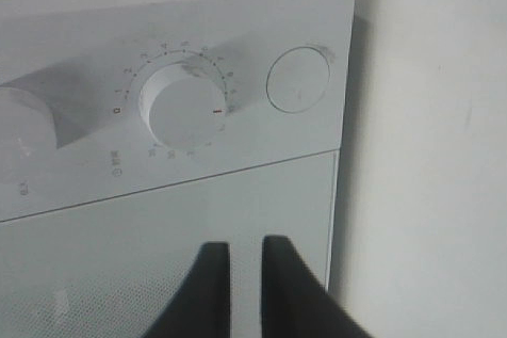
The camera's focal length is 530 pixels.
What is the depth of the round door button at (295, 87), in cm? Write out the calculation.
True span ≈ 3.4 cm
Edges: (287, 112), (309, 47)
Apparent span = √((309 - 287)² + (112 - 47)²) = 69 px
Distance = focal length × true span / apparent span = 530 × 3.4 / 69 = 26.1 cm
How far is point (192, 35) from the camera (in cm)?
23.7
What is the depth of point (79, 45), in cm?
22.0
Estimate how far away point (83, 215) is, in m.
0.26
